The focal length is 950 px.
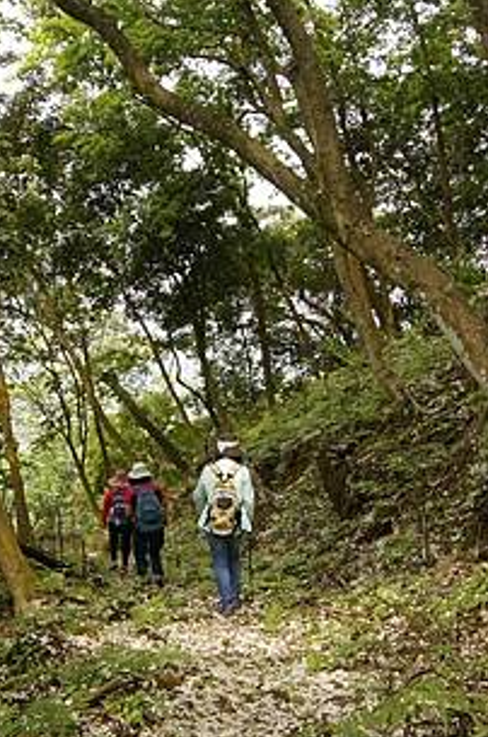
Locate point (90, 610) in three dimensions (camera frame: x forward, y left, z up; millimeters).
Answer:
(10577, 1739, -2739)

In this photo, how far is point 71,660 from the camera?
8343mm

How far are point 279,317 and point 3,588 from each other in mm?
18271

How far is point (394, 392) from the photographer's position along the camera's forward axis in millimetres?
13976

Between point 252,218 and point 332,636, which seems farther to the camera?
point 252,218

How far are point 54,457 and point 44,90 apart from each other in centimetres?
1776

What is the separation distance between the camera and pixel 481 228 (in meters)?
27.0

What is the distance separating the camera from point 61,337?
24.9 meters

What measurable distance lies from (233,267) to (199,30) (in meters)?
8.57

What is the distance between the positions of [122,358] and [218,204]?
6621 millimetres

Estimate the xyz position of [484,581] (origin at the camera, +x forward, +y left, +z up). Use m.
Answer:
(7.94, -2.00, -1.78)

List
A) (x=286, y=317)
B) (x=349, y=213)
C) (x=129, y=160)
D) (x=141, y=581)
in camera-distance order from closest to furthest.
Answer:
(x=349, y=213), (x=141, y=581), (x=129, y=160), (x=286, y=317)

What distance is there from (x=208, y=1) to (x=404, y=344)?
6.94 meters

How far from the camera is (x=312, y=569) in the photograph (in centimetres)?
1151

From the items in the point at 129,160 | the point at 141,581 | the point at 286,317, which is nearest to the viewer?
the point at 141,581

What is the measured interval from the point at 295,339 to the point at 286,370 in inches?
40.7

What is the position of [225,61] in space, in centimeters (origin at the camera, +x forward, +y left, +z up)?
(1793, 35, 557)

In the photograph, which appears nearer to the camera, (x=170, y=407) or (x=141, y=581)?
(x=141, y=581)

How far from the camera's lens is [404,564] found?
387 inches

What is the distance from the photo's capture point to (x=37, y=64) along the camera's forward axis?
20739 millimetres

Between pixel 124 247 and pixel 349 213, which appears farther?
pixel 124 247

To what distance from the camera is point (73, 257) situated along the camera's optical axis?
24.2 metres

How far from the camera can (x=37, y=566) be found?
14.3 meters
